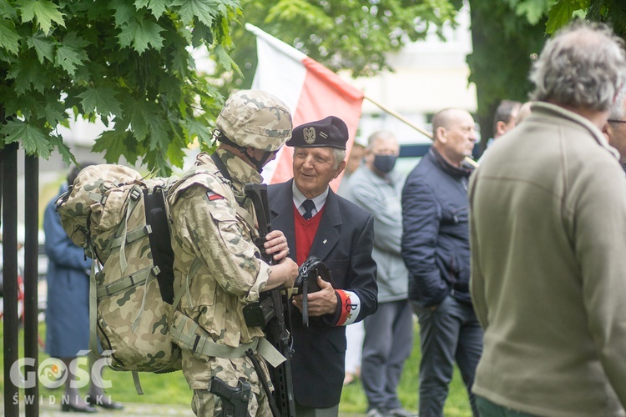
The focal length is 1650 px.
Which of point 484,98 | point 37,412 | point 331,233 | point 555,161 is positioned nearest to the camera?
point 555,161

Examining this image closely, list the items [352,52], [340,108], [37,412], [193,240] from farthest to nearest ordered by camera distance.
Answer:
[352,52]
[340,108]
[37,412]
[193,240]

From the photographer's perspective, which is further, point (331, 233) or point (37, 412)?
point (37, 412)

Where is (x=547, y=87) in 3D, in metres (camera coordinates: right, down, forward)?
(0.65, -0.33, 4.53)

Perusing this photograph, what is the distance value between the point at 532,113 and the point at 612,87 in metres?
0.28

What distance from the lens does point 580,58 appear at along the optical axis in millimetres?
4383

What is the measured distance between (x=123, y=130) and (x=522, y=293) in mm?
4244

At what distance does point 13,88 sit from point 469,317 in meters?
4.01

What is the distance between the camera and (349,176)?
685 inches

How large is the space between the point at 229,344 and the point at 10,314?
8.55ft

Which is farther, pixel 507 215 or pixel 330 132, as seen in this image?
pixel 330 132

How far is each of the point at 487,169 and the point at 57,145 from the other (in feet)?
12.5

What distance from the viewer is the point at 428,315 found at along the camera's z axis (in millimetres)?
10862

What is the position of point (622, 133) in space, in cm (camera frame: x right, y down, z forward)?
(126, -30, 672)

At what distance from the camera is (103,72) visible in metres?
8.25

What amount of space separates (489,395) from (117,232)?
8.68ft

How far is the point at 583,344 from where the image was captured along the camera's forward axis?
14.2ft

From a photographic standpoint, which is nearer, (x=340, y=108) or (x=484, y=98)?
(x=340, y=108)

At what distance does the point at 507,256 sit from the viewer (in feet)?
15.0

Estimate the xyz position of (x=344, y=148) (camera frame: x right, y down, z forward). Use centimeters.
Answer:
(15, -29, 793)

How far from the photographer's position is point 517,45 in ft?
57.0

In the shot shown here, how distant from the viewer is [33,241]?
8852 millimetres

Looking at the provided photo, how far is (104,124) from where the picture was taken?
837 centimetres
